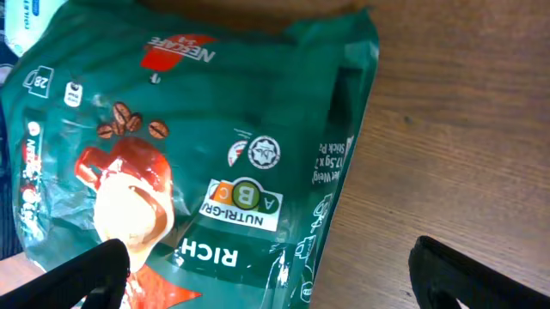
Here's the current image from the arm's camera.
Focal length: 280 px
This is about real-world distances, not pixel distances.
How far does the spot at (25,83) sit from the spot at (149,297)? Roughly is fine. ~0.14 m
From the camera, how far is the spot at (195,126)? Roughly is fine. ~0.13 m
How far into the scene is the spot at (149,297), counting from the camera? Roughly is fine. ~0.13 m
